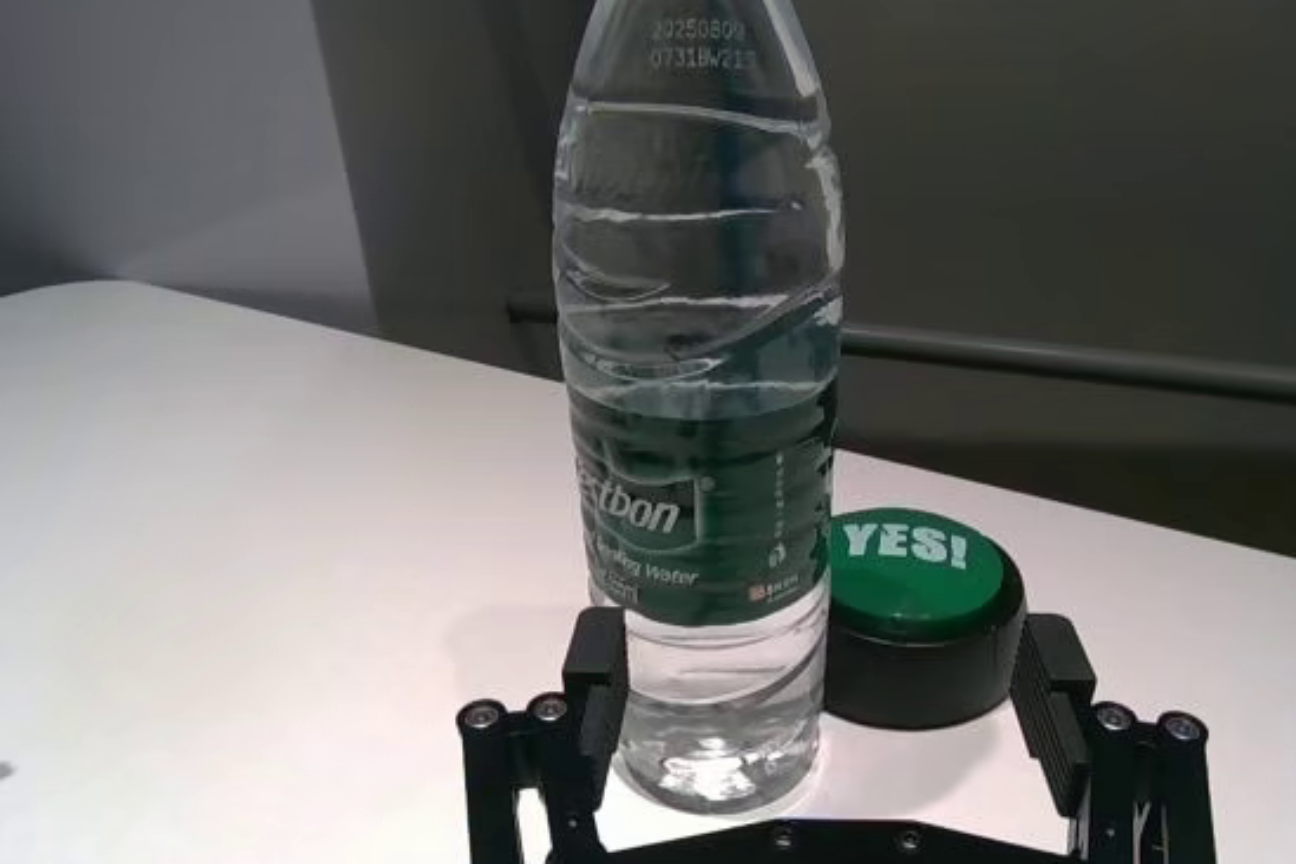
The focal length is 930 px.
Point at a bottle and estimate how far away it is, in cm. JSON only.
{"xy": [699, 227], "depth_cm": 16.0}
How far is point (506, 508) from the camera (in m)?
0.391
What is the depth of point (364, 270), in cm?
57.1
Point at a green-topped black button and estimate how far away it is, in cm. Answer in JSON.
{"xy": [926, 617], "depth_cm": 27.7}
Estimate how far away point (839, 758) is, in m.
0.276
